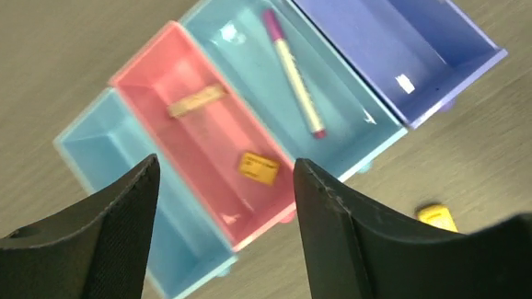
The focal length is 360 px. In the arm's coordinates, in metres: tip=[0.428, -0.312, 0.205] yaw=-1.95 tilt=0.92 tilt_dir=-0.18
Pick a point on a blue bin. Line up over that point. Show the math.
Blue bin: pixel (224, 23)
Spot straight below the gripper: (271, 146)
Gap right in the image ≈ -0.051 m
Gap up in the image ≈ 0.108 m
Image right, in the arm's axes = (cos(yaw), sin(yaw)) = (cos(-1.95), sin(-1.95)) = (-0.370, -0.929)
Image up, in the arm's axes = (-sin(yaw), cos(yaw)) = (0.929, -0.370)
Move = gap right × image right + gap up × image up = -0.051 × (-0.370, -0.929) + 0.108 × (0.929, -0.370) = (0.119, 0.007) m
Goal = tip + move = (0.428, -0.312) + (0.119, 0.007) = (0.547, -0.305) m
Distance to move = √(0.119² + 0.007²) = 0.119 m
Lined up before the move (within 0.02 m)? 0.119 ≥ 0.02, so no
